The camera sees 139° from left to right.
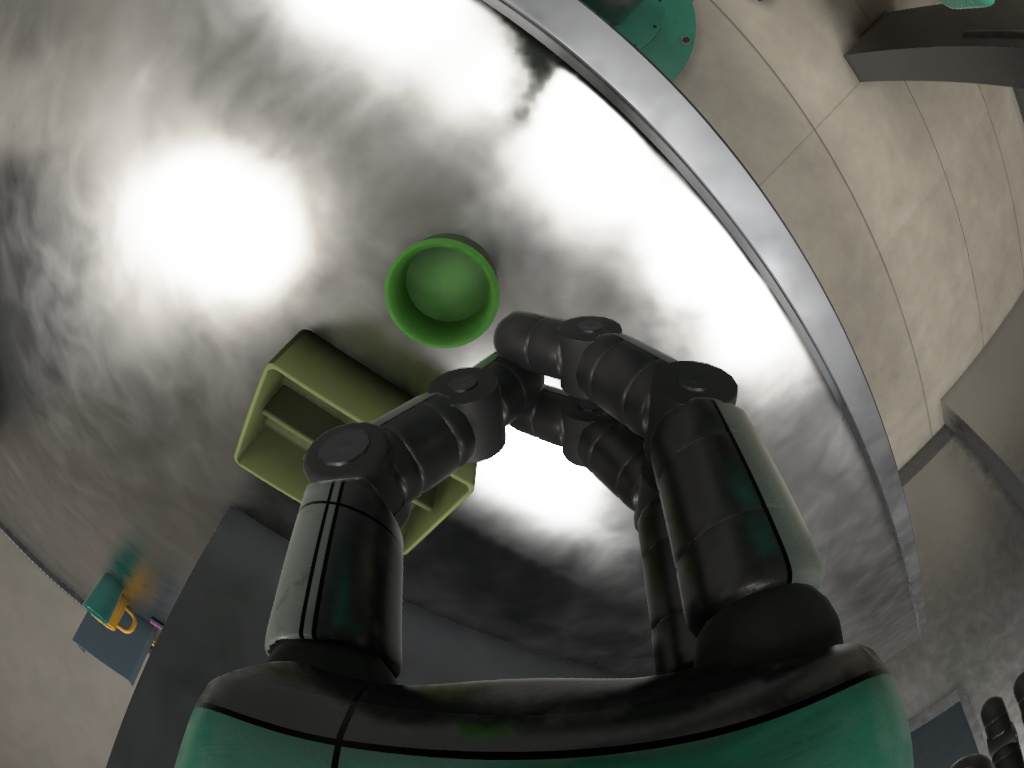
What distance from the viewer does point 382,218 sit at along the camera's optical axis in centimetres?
19.3

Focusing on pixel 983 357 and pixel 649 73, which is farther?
pixel 983 357

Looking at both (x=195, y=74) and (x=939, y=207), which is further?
(x=939, y=207)

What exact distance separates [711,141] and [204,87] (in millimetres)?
264

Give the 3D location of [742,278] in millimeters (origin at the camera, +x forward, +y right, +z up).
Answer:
(205, 128, 59)

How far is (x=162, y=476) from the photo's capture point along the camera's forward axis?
0.986 ft

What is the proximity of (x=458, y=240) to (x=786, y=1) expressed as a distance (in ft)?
4.454

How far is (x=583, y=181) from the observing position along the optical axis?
18.4cm

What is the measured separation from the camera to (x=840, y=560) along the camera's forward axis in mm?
364

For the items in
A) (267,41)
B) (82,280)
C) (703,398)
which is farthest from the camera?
(82,280)

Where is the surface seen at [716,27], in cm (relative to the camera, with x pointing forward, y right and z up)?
(72.6, 53.3, 92.9)

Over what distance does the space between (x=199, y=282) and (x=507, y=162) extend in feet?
0.652

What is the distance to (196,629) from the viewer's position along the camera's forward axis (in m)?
0.215

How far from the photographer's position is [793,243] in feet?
0.571

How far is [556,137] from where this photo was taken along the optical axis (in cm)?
17.3

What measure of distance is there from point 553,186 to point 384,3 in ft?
0.418

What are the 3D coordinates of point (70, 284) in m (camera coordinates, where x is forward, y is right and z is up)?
(0.199, -0.357, 0.081)

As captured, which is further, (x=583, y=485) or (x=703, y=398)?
(x=583, y=485)

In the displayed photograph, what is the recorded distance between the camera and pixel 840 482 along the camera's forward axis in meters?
0.292

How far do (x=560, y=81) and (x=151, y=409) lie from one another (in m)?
0.373

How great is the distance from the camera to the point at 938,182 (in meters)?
0.831

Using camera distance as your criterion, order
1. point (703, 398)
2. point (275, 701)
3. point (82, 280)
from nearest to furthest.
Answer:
point (275, 701) < point (703, 398) < point (82, 280)

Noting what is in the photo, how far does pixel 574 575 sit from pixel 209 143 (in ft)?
1.366
